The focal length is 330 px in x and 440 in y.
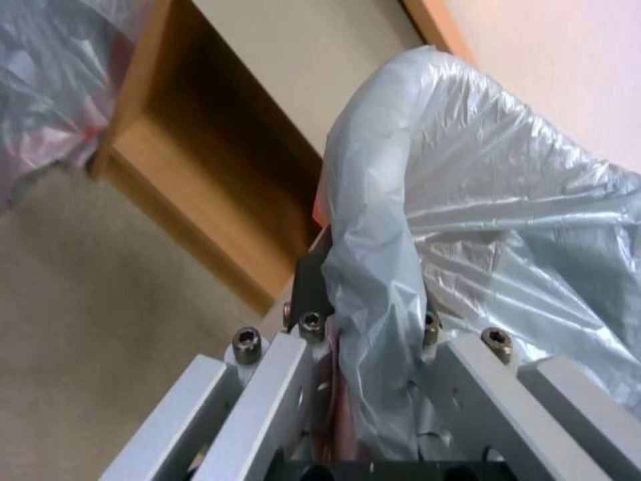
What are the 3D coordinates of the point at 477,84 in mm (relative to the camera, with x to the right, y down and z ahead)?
(59, -44, 121)

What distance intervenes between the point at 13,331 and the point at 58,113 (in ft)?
0.613

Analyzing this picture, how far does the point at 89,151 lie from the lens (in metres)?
0.419

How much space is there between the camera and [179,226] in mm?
498

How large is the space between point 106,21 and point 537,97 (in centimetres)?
73.6

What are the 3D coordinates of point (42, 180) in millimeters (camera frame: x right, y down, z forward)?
(-356, -57, 411)

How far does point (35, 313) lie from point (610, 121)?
980 mm

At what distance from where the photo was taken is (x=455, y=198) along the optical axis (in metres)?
0.150

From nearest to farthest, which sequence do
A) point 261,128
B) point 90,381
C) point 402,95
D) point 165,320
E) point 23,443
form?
1. point 402,95
2. point 23,443
3. point 90,381
4. point 165,320
5. point 261,128

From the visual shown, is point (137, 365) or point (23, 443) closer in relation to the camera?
point (23, 443)

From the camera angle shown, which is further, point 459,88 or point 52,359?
point 52,359

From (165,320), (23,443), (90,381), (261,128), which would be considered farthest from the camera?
(261,128)

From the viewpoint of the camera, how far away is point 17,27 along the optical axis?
30.5cm

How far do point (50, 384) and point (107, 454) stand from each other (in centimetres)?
8.6

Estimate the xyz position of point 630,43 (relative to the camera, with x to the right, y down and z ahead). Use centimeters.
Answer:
(55.3, -26.3, 56.9)

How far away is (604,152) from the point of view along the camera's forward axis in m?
0.674

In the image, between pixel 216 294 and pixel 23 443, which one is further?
pixel 216 294

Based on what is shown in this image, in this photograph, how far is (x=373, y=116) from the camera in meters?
0.105

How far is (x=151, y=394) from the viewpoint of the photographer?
1.374ft

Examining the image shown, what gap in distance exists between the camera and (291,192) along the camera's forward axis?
0.673 meters

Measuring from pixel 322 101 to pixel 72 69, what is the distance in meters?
0.268

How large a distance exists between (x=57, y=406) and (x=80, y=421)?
27 millimetres

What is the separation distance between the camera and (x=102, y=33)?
37.8cm
